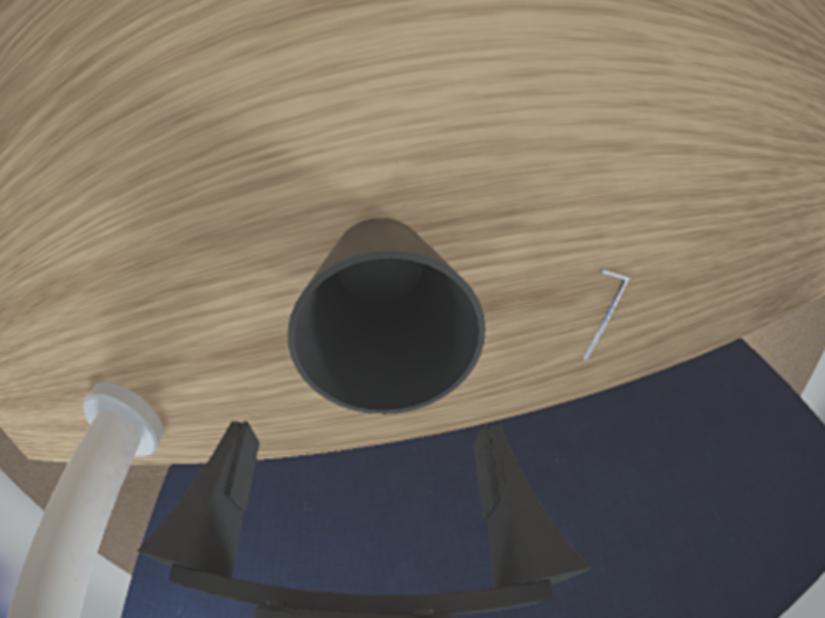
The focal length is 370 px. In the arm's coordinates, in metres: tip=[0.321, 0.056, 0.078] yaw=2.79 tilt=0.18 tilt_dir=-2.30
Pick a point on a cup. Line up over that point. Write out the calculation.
Cup: at (386, 323)
Spot straight below the gripper: (363, 277)
Offset right in the picture ≈ 0.013 m
Offset up in the picture ≈ -0.022 m
Picture right, in the arm's axes = (cos(yaw), sin(yaw)) = (cos(2.79), sin(2.79)) = (-0.939, 0.344)
Picture up, in the arm's axes = (-sin(yaw), cos(yaw)) = (-0.344, -0.939)
Move = offset right * picture right + offset up * picture up = 0.013 * (-0.939, 0.344) + (-0.022) * (-0.344, -0.939) = (-0.005, 0.025) m
Goal = tip + move = (0.321, 0.056) + (-0.005, 0.025) = (0.316, 0.081) m
Length of the move = sqrt((-0.005)^2 + 0.025^2) = 0.025 m
Already lined up (within 0.02 m)? 0.025 >= 0.02, so no
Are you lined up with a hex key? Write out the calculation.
Hex key: at (617, 295)
Spot straight below the gripper: (363, 277)
Offset right in the picture ≈ 0.200 m
Offset up in the picture ≈ -0.019 m
Picture right, in the arm's axes = (cos(yaw), sin(yaw)) = (cos(2.79), sin(2.79)) = (-0.939, 0.344)
Picture up, in the arm's axes = (-sin(yaw), cos(yaw)) = (-0.344, -0.939)
Move = offset right * picture right + offset up * picture up = 0.200 * (-0.939, 0.344) + (-0.019) * (-0.344, -0.939) = (-0.181, 0.087) m
Goal = tip + move = (0.321, 0.056) + (-0.181, 0.087) = (0.140, 0.143) m
Length of the move = sqrt((-0.181)^2 + 0.087^2) = 0.201 m
Lined up (within 0.02 m)? 0.201 >= 0.02, so no
